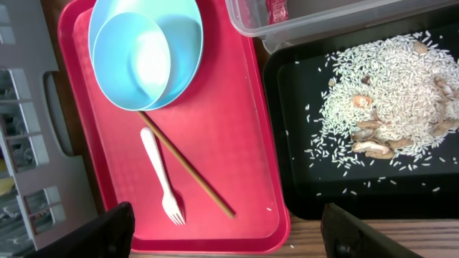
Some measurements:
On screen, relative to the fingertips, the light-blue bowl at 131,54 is higher.
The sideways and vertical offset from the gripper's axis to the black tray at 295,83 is 7.9 cm to the right and 0.6 cm up.
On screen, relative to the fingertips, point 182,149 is higher.
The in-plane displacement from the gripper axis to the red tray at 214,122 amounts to 1.9 cm to the left and 5.2 cm down.
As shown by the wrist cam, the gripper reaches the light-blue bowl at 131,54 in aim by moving up.
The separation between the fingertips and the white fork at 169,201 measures 27.8 cm.
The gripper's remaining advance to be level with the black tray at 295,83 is 19.9 cm.
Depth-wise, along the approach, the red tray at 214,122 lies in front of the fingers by 21.9 cm.
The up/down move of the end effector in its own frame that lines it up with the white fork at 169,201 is 17.4 cm down.
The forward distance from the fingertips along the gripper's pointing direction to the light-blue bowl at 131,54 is 27.8 cm.
